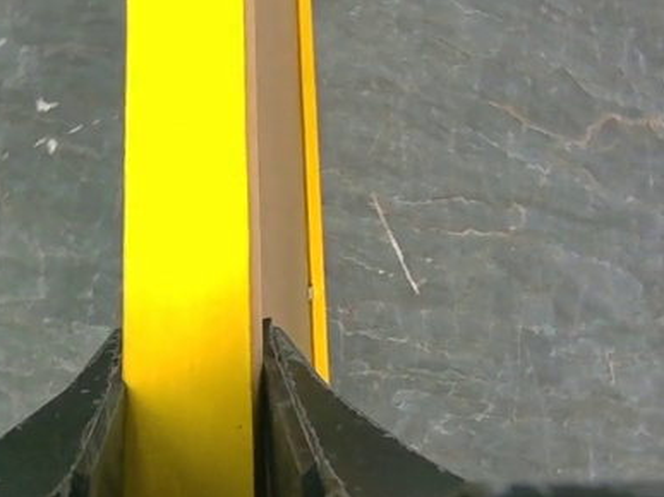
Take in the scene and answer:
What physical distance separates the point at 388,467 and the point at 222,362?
0.035 m

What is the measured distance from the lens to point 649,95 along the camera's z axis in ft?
1.952

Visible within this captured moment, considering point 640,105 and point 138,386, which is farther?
point 640,105

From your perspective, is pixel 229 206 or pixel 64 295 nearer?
pixel 229 206

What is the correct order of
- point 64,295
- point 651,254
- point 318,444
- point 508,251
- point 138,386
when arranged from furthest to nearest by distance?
point 651,254
point 508,251
point 64,295
point 138,386
point 318,444

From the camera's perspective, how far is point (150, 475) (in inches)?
4.00

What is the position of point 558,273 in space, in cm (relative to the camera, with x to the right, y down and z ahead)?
(14.8, 1.7, 52.6)

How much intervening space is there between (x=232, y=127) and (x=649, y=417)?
490 millimetres

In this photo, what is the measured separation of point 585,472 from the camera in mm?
500

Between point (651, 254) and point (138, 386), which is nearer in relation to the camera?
point (138, 386)

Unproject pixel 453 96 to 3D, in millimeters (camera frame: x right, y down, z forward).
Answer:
(80, -103, 526)

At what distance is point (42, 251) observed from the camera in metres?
0.395

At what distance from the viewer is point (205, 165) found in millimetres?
111

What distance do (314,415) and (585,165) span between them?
0.499 meters

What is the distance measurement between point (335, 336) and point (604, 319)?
0.196 metres

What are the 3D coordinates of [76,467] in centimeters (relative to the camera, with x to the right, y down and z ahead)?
(-2.7, 2.3, 7.5)

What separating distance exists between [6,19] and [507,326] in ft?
1.200

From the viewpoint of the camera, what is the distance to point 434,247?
494mm

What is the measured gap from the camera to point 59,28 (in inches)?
16.83

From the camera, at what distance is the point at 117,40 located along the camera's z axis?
44.0 cm

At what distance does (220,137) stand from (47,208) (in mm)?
323

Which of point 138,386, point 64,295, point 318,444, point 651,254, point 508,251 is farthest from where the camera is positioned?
point 651,254

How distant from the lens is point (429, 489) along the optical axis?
0.243 feet
